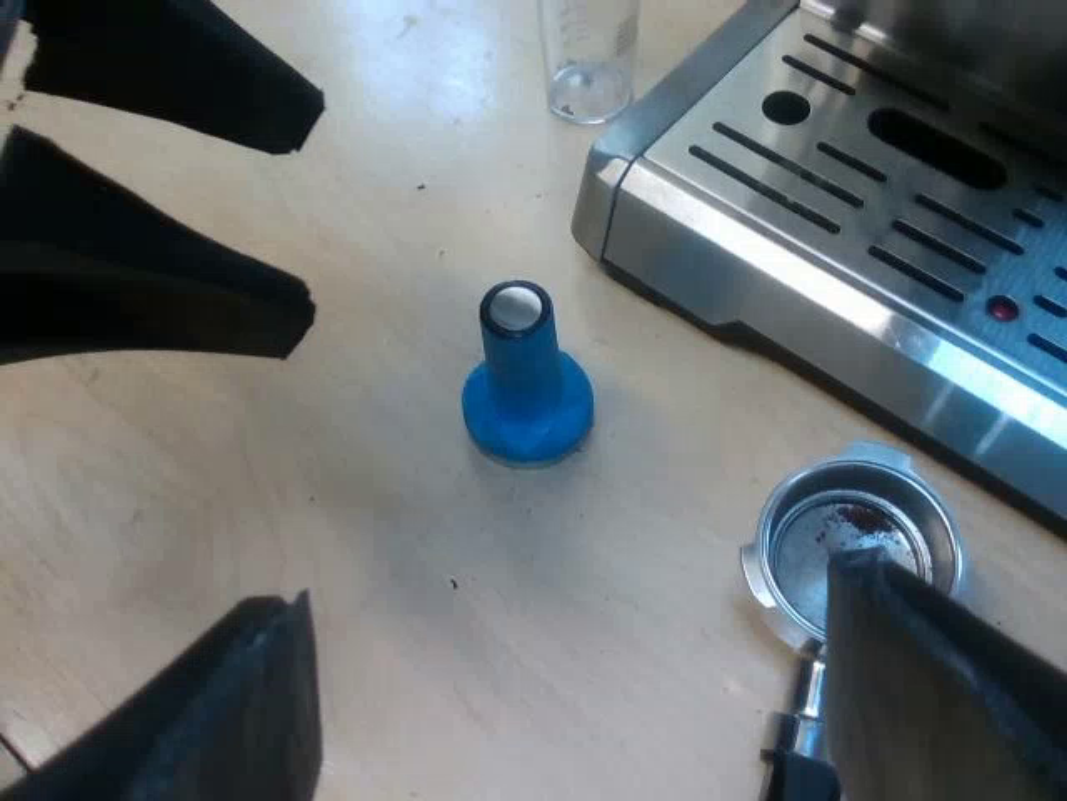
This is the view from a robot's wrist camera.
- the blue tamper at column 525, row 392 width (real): 4 cm
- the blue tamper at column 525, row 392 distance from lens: 36 cm
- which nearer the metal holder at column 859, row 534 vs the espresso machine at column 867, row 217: the metal holder
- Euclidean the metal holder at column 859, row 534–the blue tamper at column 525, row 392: 12 cm
